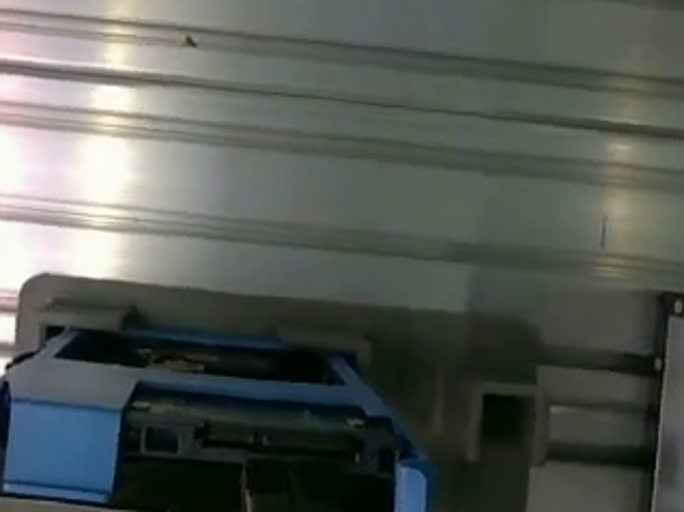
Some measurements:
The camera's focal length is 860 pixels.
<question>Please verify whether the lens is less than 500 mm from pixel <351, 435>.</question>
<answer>yes</answer>
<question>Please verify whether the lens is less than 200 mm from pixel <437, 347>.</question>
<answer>no</answer>
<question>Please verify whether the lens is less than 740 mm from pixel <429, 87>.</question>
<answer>yes</answer>
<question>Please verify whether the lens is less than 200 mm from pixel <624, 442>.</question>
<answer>no</answer>
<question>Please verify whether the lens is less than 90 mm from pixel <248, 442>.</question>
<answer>no</answer>
